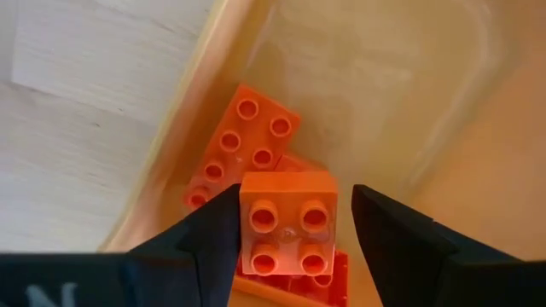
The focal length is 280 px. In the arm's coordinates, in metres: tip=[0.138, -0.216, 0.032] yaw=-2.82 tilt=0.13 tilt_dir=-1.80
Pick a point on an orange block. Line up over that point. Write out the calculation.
Orange block: pixel (287, 199)
Going straight down, the gripper lands at: (298, 199)
Offset right in the image ≈ -0.008 m
Offset up in the image ≈ 0.009 m
Image right, in the arm's axes = (cos(yaw), sin(yaw)) = (cos(-2.82), sin(-2.82)) = (-0.949, -0.316)
Image up, in the arm's axes = (-sin(yaw), cos(yaw)) = (0.316, -0.949)
Move = offset right × image right + offset up × image up = -0.008 × (-0.949, -0.316) + 0.009 × (0.316, -0.949) = (0.010, -0.006) m
Goal = tip + move = (0.138, -0.216) + (0.010, -0.006) = (0.148, -0.222) m
Distance to move = √(0.010² + (-0.006)²) = 0.012 m
Lined up already (within 0.02 m)? 0.012 < 0.02, so yes
